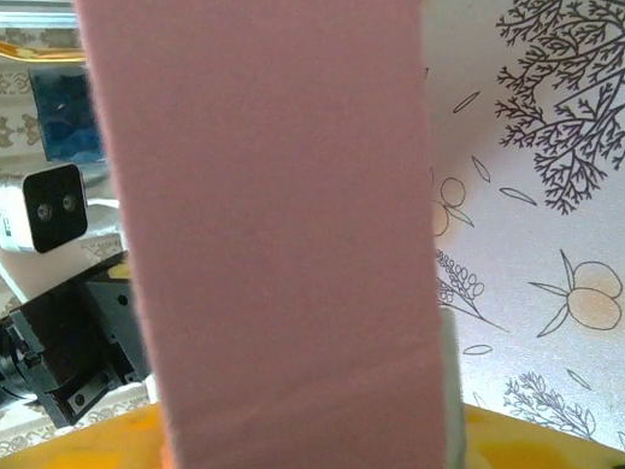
Operator: Can you tell how far point (496, 22) is from the camera (metres)? Leave out the unit.
Robot: 0.107
Operator: quick check: point (96, 376) or point (41, 50) closer to cam?
Robot: point (96, 376)
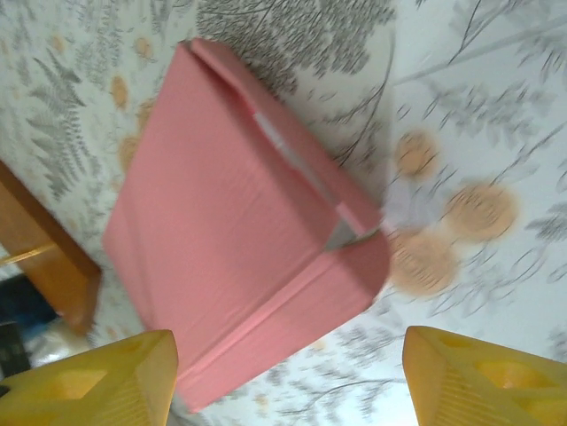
Operator: Can you tell how far point (55, 329) is from the camera (metres)? Leave out the unit.
Robot: 0.442
